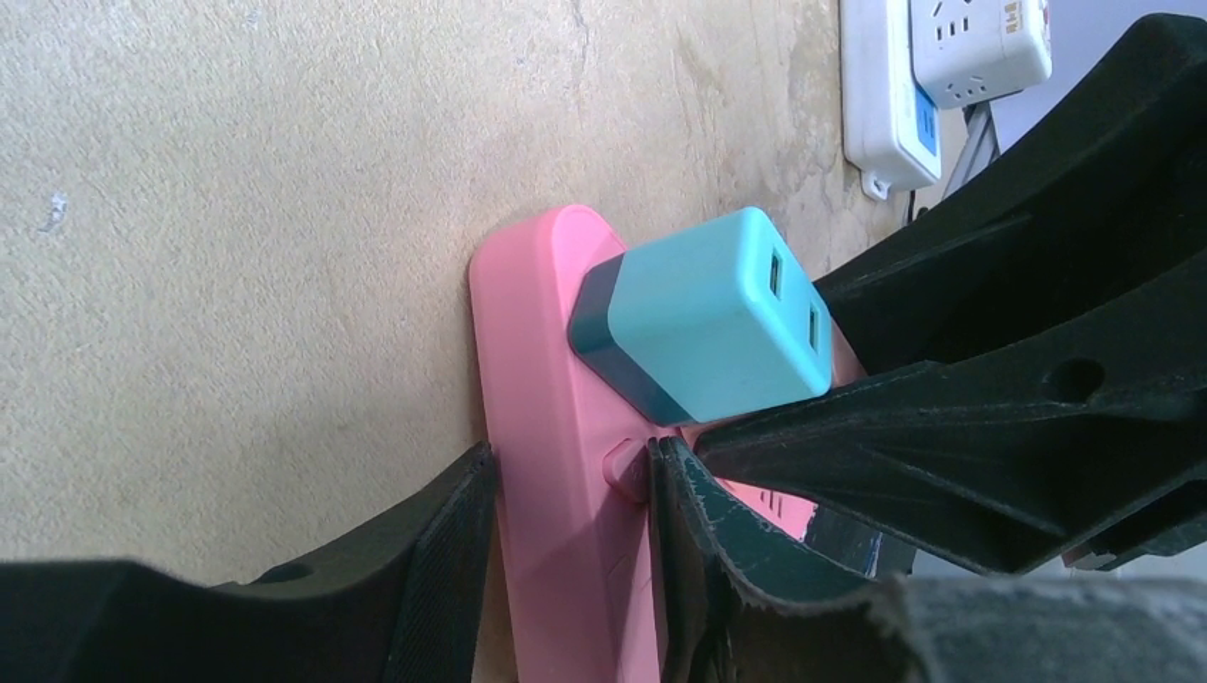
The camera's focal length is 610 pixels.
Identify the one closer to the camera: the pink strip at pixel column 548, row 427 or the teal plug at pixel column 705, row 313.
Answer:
The teal plug.
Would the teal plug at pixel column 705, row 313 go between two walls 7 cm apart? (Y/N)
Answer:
Y.
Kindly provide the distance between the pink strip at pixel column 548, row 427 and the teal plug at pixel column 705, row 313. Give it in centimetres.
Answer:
4.5 cm.
